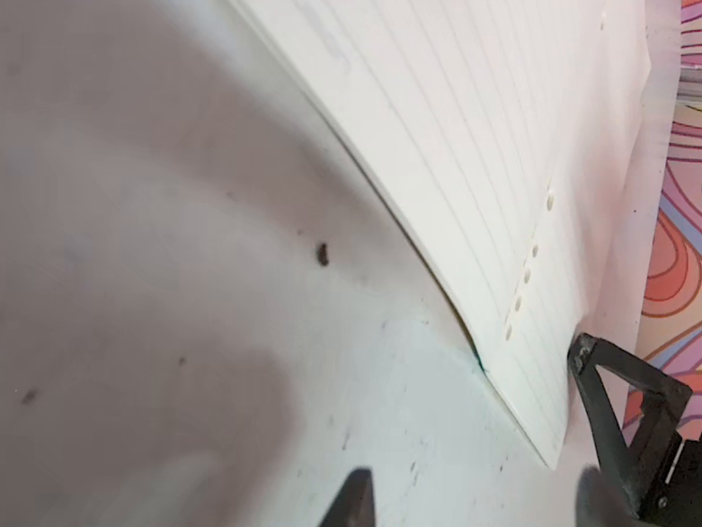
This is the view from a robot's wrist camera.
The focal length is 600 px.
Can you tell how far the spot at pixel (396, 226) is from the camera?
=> 120 mm
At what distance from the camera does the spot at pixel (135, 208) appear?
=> 72 mm
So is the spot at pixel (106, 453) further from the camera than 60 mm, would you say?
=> Yes
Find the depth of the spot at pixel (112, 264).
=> 72 mm
